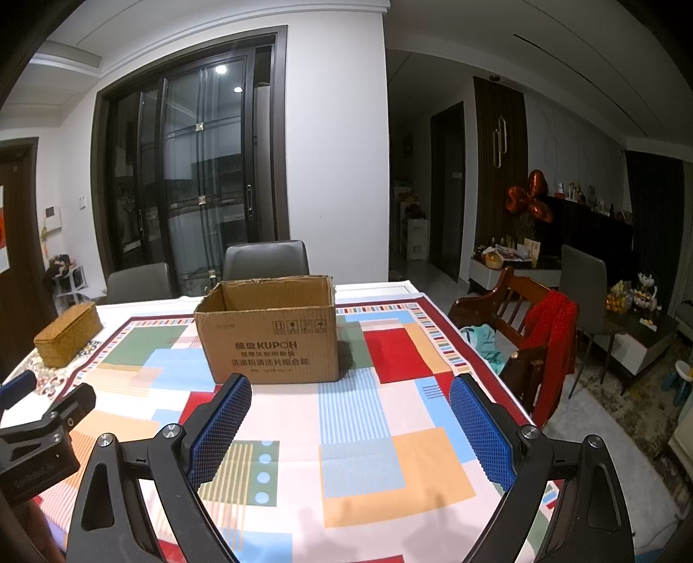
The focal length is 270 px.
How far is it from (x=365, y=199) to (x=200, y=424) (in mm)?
1531

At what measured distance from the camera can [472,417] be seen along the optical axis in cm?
8.7

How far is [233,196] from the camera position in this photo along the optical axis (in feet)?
4.830

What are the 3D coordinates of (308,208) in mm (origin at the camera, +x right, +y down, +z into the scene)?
(-240, -508, 1453)

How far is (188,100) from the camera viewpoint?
1.149 metres

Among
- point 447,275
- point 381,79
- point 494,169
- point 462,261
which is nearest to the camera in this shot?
point 381,79

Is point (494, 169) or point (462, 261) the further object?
point (462, 261)

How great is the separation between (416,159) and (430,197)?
71.9 centimetres

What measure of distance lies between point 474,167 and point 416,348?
2443 millimetres

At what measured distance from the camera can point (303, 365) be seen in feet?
1.396

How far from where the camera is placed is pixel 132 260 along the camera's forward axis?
5.613 feet

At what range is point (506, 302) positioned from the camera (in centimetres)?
82.2

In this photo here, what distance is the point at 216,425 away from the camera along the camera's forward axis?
77 mm

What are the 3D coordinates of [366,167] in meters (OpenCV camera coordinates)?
(0.093, -0.745, 1.394)

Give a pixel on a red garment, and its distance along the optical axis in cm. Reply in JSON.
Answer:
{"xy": [560, 331], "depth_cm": 53.1}

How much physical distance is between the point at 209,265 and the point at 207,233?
0.224 m

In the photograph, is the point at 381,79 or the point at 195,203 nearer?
the point at 381,79

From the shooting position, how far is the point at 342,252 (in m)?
1.579
